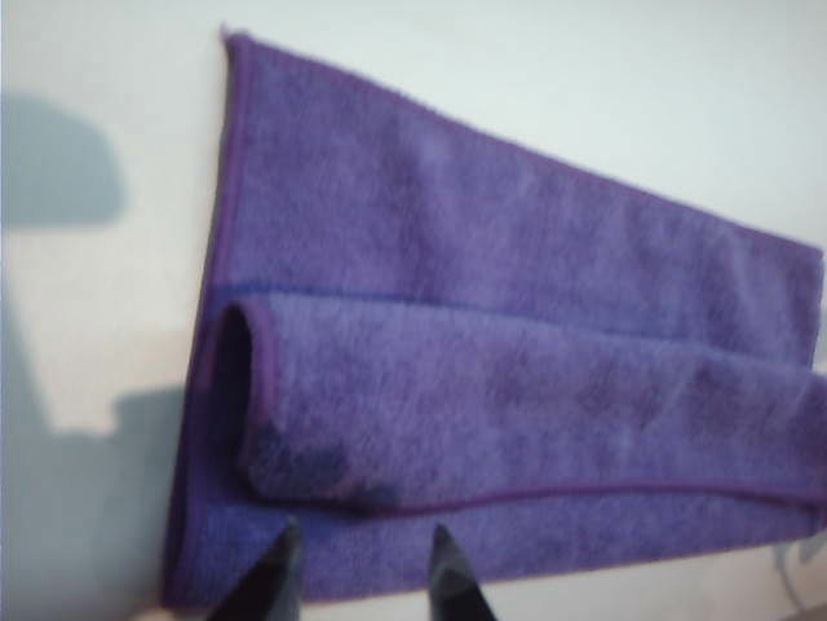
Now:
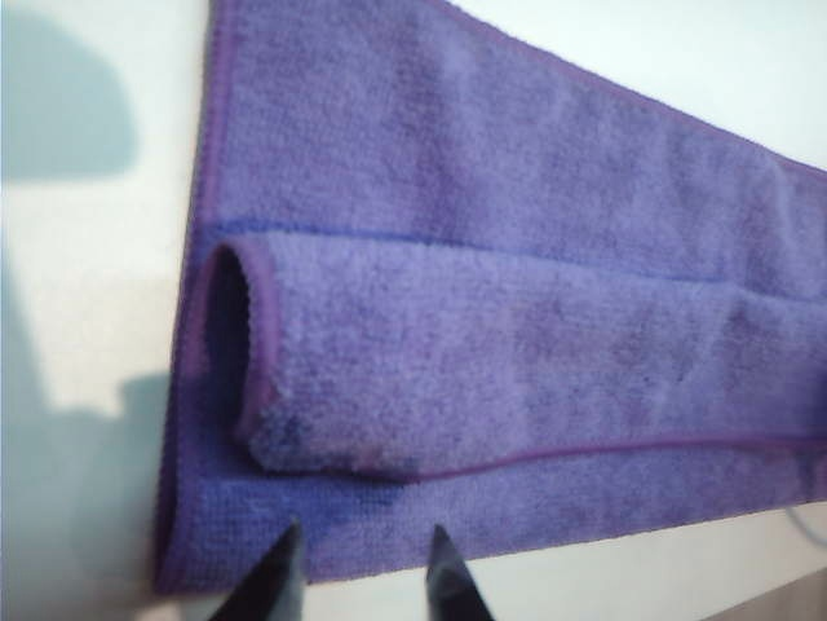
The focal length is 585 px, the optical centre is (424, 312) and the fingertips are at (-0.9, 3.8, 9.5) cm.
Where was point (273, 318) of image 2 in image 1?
[271, 363]
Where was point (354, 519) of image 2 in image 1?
[343, 545]
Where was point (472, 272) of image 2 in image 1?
[446, 327]
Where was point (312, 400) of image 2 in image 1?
[302, 433]
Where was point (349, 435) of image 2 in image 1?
[335, 465]
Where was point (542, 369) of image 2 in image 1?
[512, 414]
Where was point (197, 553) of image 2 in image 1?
[202, 569]
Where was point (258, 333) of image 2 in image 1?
[258, 375]
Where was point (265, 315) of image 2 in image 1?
[265, 360]
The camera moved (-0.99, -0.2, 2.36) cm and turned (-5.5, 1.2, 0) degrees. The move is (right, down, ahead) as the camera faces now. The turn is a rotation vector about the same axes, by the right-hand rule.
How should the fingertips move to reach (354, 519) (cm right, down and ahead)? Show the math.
In image 1: (343, 545)
Lens distortion: small
With the camera's turn undone = (343, 545) rotated by (5.5, -1.2, 0) degrees = (333, 483)
Disparity in y = 483 − 519 = -36 px
Pixels from centre = 483 − 312 = 171 px
Depth = (focal length × move down − pixels from centre × move ahead) ÷ disparity = (585 × (-0.2) − 171 × 2.36) ÷ (-36) = (-117 − 403.56) ÷ (-36) = -520.56 ÷ (-36) = 14.5 cm
Right of the camera = (x − centre x) × depth ÷ focal length = (354 − 424) × 14.5 ÷ 585 = -1.7 cm
Down from the camera = (y − centre y) × depth ÷ focal length = (519 − 312) × 14.5 ÷ 585 = 5.1 cm
Offset = (right, down, depth) − fingertips = (-1.7, 5.1, 14.5) − (-0.9, 3.8, 9.5) = (-0.8, 1.3, 5.0) cm
Is that point where the fingertips would close? no
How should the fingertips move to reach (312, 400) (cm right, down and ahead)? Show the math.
In image 1: (302, 433)
Lens distortion: small
With the camera's turn undone = (302, 433) rotated by (5.5, -1.2, 0) degrees = (291, 376)
Disparity in y = 376 − 400 = -24 px
Pixels from centre = 376 − 312 = 64 px
Depth = (focal length × move down − pixels from centre × move ahead) ÷ disparity = (585 × (-0.2) − 64 × 2.36) ÷ (-24) = (-117 − 151.04) ÷ (-24) = -268.04 ÷ (-24) = 11.2 cm
Right of the camera = (x − centre x) × depth ÷ focal length = (312 − 424) × 11.2 ÷ 585 = -2.1 cm
Down from the camera = (y − centre y) × depth ÷ focal length = (400 − 312) × 11.2 ÷ 585 = 1.7 cm
Offset = (right, down, depth) − fingertips = (-2.1, 1.7, 11.2) − (-0.9, 3.8, 9.5) = (-1.2, -2.1, 1.7) cm
Is that point where the fingertips would close? no
